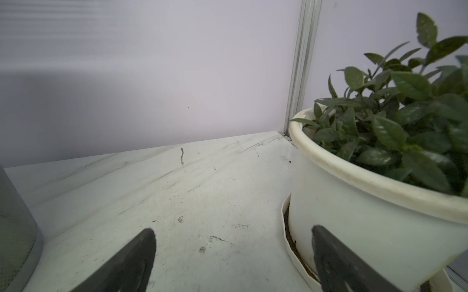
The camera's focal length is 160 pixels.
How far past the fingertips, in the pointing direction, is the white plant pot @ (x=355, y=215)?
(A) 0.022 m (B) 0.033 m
A
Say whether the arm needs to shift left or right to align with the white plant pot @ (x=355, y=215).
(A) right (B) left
A
